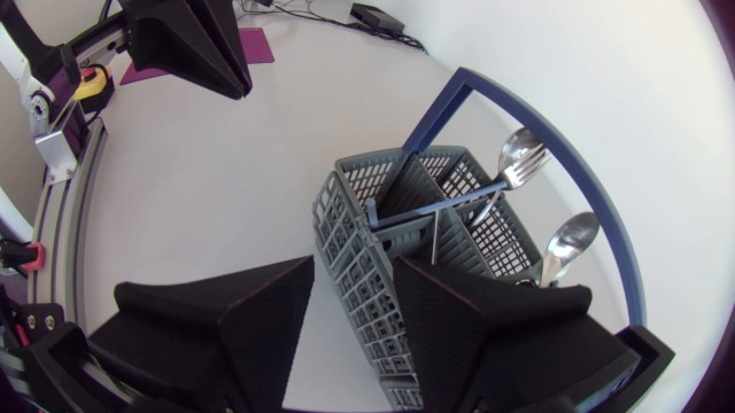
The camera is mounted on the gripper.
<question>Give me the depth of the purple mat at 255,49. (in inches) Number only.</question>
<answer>19.7</answer>
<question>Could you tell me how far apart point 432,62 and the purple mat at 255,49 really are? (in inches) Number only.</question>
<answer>22.1</answer>
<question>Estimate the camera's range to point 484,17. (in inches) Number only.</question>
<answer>22.9</answer>
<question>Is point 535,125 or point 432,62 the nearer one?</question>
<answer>point 535,125</answer>
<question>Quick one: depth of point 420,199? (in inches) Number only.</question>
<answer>8.3</answer>
